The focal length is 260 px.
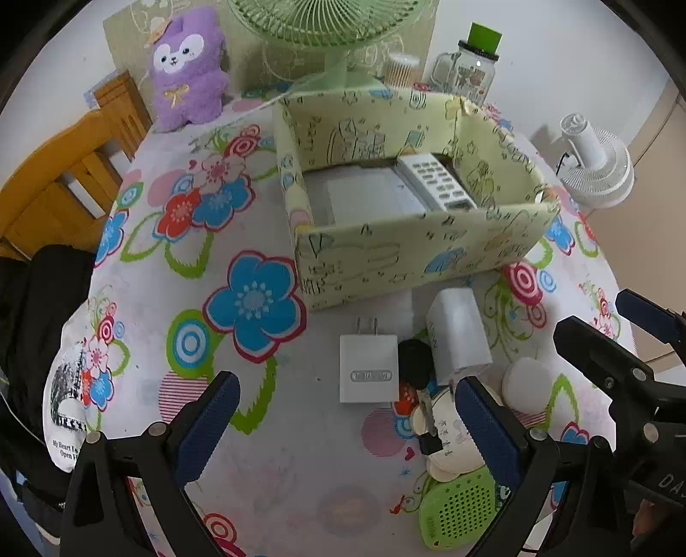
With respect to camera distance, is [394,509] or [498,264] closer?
[394,509]

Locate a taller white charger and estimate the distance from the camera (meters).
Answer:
(457,339), 0.152 meters

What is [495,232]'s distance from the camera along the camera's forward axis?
144 mm

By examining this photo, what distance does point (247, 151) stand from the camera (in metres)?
0.27

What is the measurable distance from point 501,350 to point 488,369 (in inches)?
0.91

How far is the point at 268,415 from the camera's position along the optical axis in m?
0.17

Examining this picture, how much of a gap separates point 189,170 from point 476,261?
1.101ft

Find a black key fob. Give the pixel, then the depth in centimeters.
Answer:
[414, 362], 18.7 centimeters

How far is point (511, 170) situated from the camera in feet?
0.57

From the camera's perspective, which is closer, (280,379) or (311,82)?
(280,379)

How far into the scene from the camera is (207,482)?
0.15 m

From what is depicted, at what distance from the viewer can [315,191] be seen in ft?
0.75

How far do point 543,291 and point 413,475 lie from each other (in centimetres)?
22.3

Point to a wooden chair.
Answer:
[52, 178]

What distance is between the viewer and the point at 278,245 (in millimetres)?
223

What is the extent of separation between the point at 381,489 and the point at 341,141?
0.29m

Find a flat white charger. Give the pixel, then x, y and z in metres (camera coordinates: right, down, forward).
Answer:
(369, 369), at (0.015, 0.045, 0.165)

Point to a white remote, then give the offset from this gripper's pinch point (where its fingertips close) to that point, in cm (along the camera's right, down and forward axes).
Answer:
(433, 182), offset (8.5, -14.8, 9.7)

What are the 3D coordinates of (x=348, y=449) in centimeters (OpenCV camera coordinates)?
(0.2, 10.7, 16.6)

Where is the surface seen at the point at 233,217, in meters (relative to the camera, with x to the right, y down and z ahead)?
(-0.110, -0.081, 0.233)

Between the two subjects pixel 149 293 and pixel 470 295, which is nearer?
pixel 470 295

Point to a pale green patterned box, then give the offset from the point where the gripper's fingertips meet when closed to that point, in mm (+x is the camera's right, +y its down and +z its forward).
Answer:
(412,262), offset (41, -58, 26)

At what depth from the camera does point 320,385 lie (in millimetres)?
182
